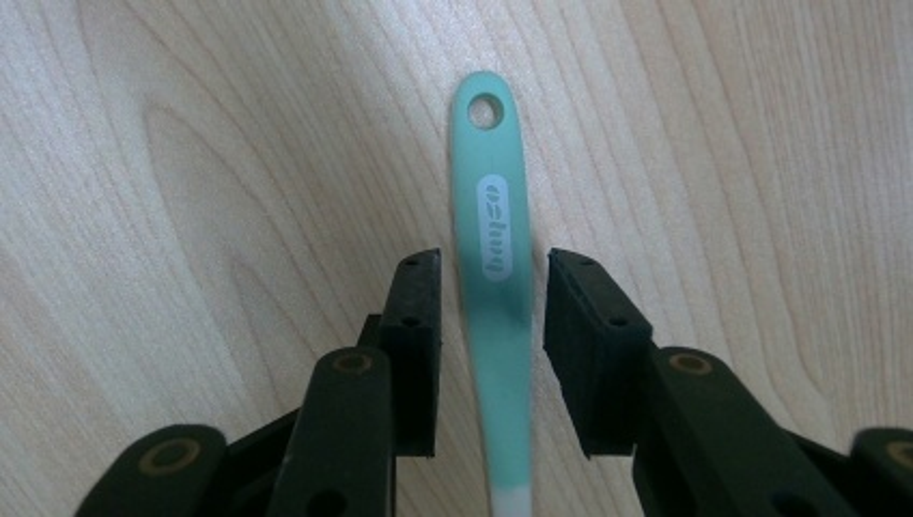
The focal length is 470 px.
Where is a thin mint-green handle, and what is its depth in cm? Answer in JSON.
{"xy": [485, 149], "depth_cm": 10.7}
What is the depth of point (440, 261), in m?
0.114
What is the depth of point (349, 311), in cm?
11.8
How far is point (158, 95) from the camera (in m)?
0.104
